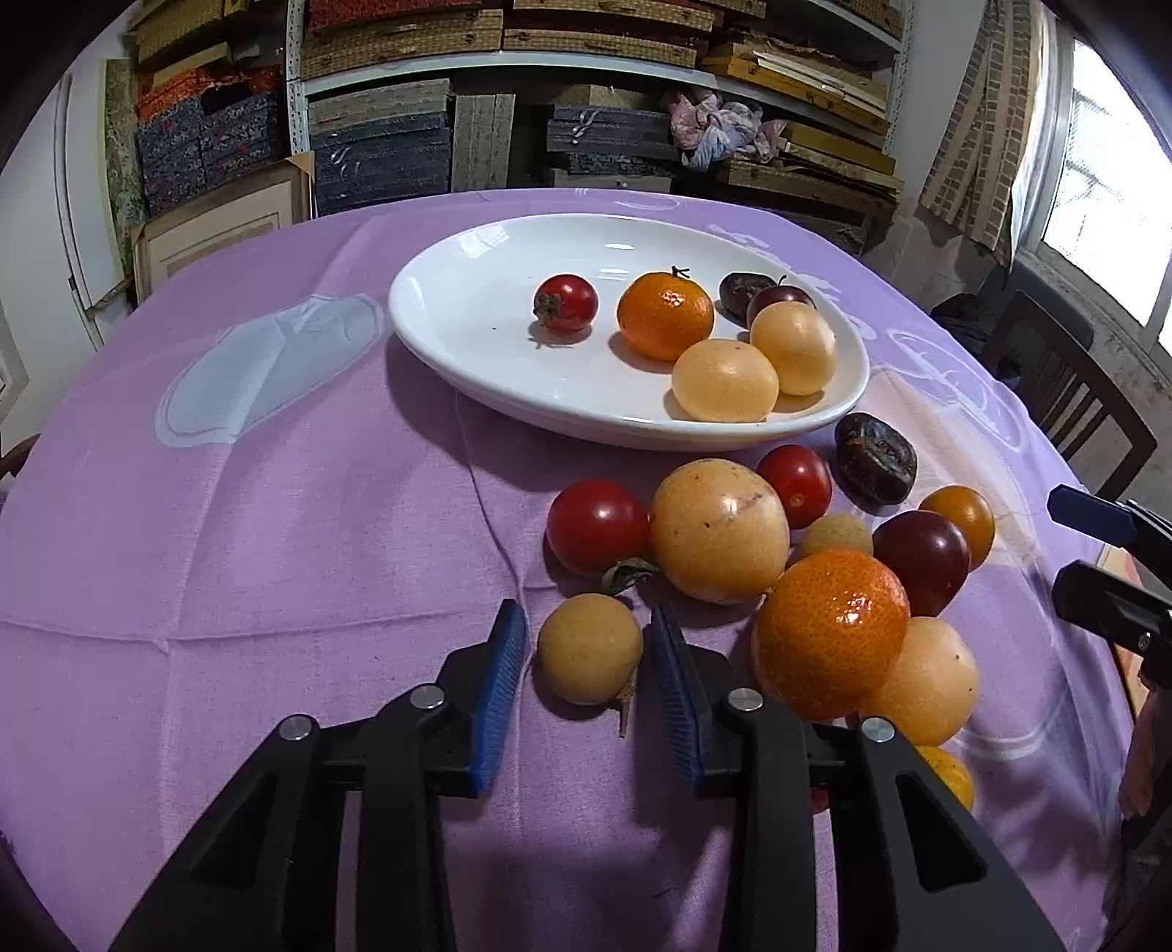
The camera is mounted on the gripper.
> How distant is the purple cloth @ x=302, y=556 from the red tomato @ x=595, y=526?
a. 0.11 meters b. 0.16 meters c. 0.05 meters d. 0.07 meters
a
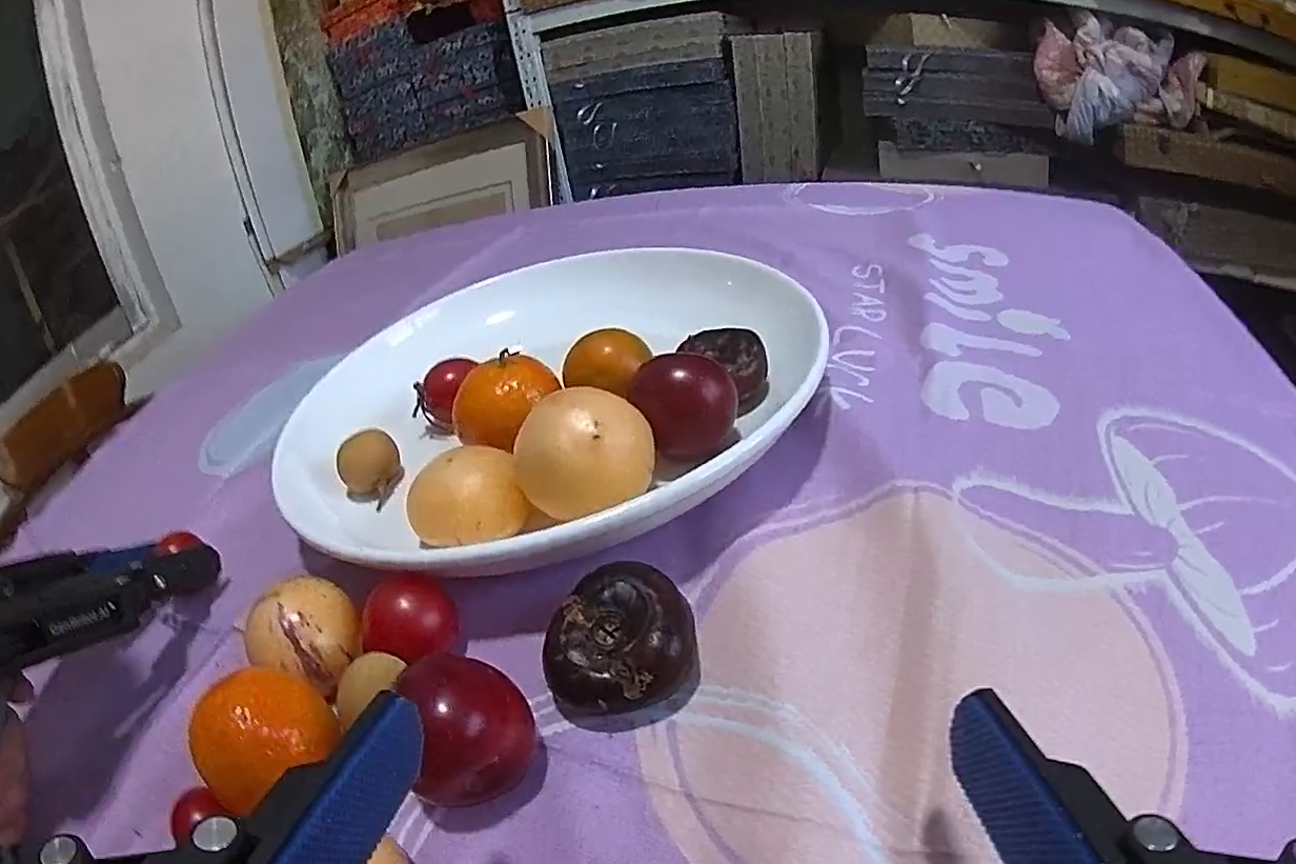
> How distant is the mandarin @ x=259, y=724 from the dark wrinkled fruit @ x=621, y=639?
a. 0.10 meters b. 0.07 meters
a
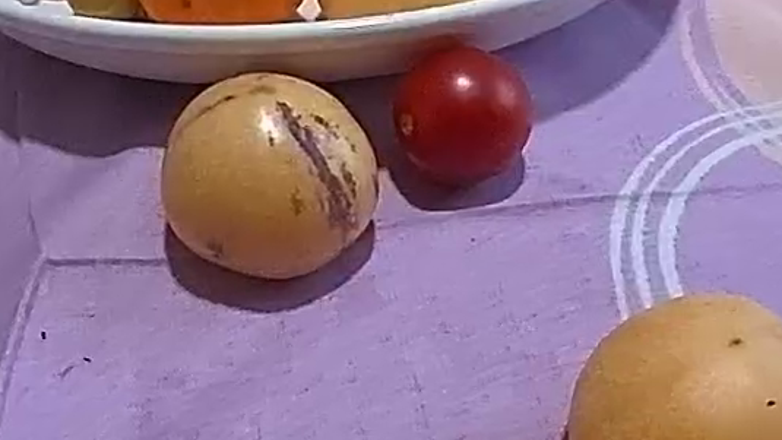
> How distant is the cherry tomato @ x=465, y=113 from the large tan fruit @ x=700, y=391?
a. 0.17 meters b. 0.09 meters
b
